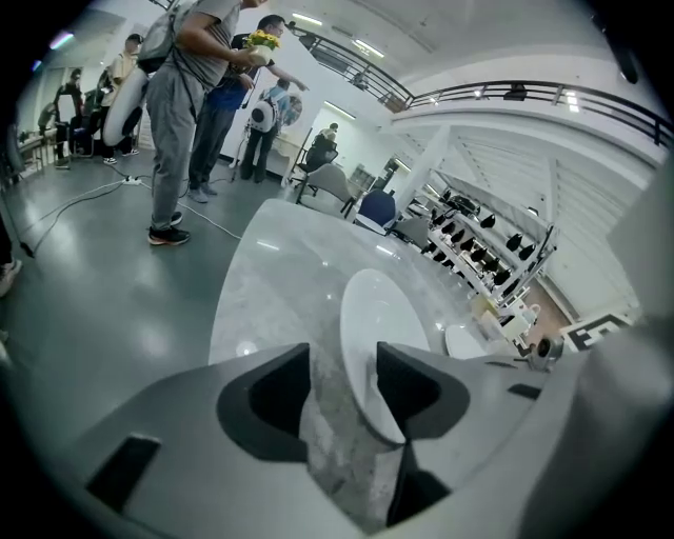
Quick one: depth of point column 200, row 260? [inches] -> 34.3
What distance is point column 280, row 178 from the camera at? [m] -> 2.808
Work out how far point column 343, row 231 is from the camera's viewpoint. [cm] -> 33.8
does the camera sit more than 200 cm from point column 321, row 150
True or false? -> True
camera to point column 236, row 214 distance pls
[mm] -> 1421
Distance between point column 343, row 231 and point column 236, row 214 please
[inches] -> 63.1
